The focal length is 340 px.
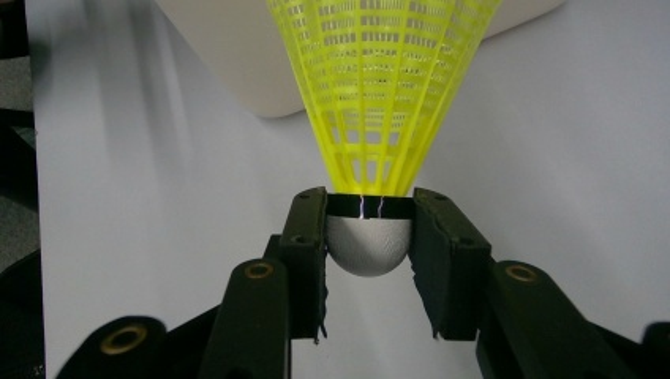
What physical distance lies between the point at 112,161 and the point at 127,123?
3.1 cm

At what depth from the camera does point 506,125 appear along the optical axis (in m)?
0.211

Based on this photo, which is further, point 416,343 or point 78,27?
point 78,27

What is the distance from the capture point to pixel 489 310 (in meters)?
0.068

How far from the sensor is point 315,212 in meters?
0.081

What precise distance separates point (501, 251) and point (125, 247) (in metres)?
0.229

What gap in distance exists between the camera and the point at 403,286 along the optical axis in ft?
0.613

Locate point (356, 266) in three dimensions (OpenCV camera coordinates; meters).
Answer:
(0.006, 0.020, 0.089)

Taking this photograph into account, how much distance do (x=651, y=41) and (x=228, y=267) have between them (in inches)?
11.77

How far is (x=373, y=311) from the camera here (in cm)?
18.5

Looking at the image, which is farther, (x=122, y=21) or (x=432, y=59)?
(x=122, y=21)

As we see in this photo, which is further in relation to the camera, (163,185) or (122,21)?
(122,21)

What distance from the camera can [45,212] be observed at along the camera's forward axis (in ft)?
0.788

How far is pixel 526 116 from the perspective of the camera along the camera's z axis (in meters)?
0.211

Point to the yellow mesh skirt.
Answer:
[384, 87]

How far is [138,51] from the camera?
0.924 feet

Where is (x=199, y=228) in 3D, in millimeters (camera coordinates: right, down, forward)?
(-85, 25, 218)

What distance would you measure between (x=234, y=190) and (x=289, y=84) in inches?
3.03
